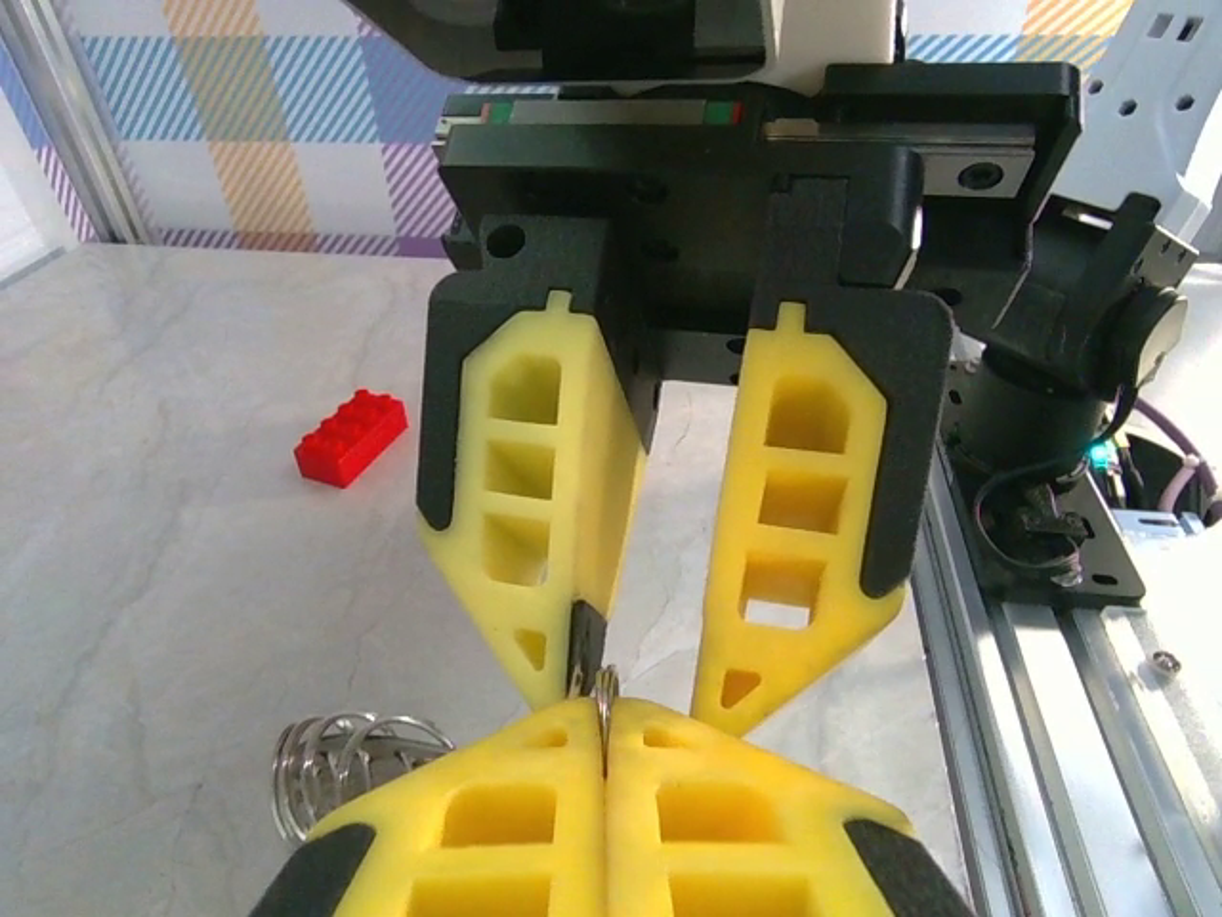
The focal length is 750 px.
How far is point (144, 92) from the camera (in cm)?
69.1
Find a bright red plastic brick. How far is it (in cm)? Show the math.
Pixel: (346, 444)
Edges: (309, 479), (390, 398)
Size in the image = sqrt((390 - 309)^2 + (479 - 398)^2) = 115 px
Actual size ≈ 6.6 cm
Depth = focal length * actual size / size in the image = 750 * 6.6 / 115 = 43.0 cm
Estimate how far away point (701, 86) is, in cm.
10.9
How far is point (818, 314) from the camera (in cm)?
10.0
